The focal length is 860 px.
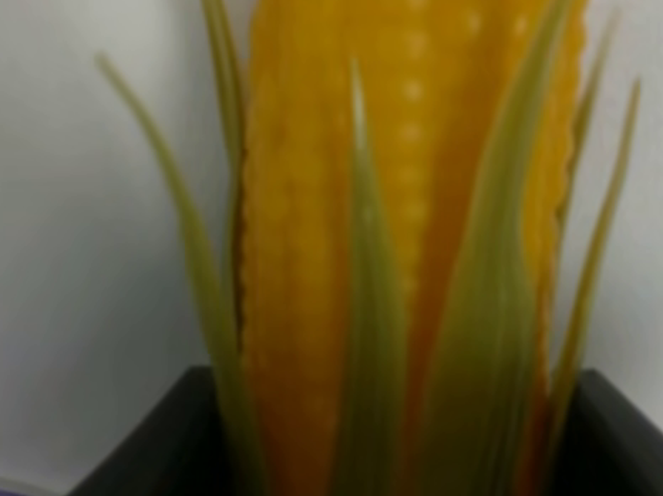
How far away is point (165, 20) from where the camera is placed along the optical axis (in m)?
0.116

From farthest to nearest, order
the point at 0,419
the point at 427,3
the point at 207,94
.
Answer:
the point at 0,419 → the point at 207,94 → the point at 427,3

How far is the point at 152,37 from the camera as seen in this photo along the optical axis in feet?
0.383

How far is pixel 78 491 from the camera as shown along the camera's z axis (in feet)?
0.288

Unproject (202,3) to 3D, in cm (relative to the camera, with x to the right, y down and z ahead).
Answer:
(-1.7, -3.2, 11.4)

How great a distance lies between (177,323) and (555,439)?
0.061 m

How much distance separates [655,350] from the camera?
5.37 inches

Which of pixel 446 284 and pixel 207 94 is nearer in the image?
pixel 446 284

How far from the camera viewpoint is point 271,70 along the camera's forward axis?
9.4 cm

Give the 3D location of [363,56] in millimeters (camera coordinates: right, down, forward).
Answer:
(3, -20, 88)

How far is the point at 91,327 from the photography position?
138 mm

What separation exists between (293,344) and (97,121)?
48mm

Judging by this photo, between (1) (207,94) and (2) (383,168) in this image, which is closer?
(2) (383,168)

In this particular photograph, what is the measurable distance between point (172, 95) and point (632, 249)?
7.1 centimetres

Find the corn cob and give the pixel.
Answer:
(396, 161)

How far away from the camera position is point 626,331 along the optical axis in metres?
0.135

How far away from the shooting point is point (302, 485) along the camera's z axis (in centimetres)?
9.9
